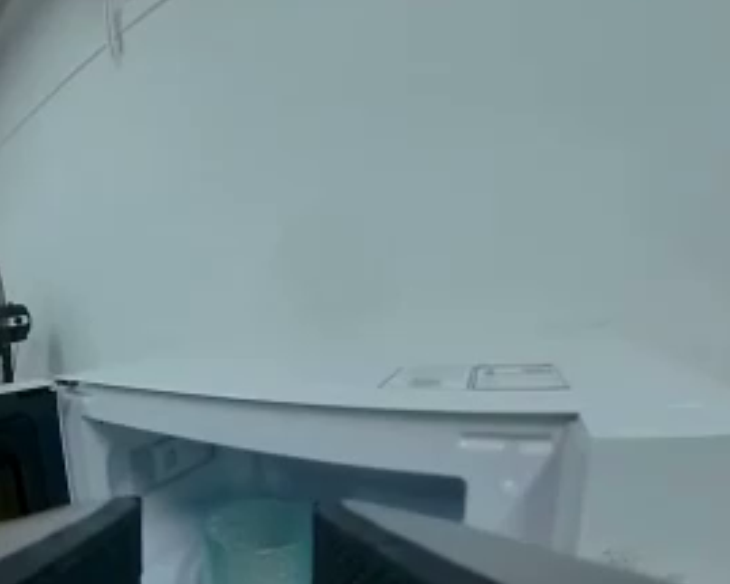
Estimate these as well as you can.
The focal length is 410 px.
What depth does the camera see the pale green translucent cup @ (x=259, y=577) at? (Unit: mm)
roughly 213 mm
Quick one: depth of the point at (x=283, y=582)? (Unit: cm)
roughly 21.8 cm
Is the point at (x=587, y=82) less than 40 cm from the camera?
no
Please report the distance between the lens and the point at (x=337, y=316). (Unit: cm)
roughly 89.3 cm
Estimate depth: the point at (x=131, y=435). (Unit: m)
roughly 0.324 m
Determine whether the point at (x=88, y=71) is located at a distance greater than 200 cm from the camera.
no
